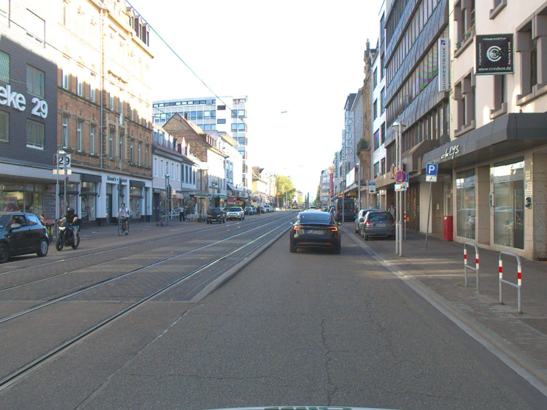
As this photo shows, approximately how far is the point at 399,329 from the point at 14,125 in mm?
29054

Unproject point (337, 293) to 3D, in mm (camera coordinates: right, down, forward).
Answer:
(1223, 1601, 10456)

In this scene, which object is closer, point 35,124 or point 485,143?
point 485,143

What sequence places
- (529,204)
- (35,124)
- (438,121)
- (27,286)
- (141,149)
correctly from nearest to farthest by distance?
(27,286)
(529,204)
(438,121)
(35,124)
(141,149)

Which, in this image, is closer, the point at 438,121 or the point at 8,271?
the point at 8,271

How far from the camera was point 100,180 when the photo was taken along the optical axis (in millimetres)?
42797

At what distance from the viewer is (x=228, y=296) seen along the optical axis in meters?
9.66

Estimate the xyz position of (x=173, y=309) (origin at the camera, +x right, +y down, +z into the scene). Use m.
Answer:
(-1.50, 1.50, 8.32)

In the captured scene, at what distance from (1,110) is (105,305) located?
81.7 feet

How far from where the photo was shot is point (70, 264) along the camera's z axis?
1542cm

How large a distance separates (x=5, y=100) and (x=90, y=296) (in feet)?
78.1

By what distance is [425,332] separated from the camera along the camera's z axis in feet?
23.7

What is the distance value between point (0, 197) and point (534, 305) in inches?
1128

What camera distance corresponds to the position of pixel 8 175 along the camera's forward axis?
27.3 meters

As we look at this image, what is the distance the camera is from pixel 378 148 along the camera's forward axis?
2159 inches

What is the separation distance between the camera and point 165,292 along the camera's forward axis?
10.2 metres

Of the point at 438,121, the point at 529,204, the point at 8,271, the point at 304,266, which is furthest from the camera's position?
the point at 438,121

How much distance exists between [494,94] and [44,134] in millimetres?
26559

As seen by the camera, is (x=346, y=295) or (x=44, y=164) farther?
(x=44, y=164)

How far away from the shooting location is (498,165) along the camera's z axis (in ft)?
64.0

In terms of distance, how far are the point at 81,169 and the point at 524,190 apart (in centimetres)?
3158

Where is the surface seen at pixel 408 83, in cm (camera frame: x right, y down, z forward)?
(926, -799, 3784)

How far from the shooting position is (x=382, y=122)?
5193cm
